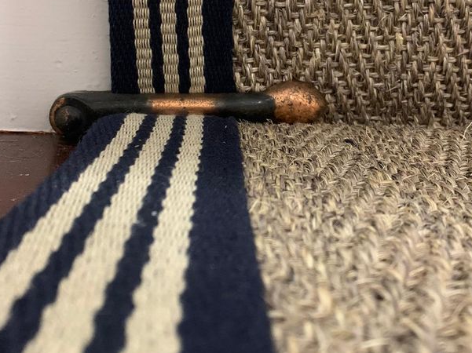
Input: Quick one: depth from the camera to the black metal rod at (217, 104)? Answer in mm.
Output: Approximately 277mm.
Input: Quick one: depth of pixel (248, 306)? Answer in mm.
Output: Approximately 143mm.
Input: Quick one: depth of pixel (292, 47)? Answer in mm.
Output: Approximately 284mm.
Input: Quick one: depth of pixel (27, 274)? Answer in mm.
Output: Approximately 156mm.
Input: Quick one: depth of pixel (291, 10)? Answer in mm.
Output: Approximately 281mm.
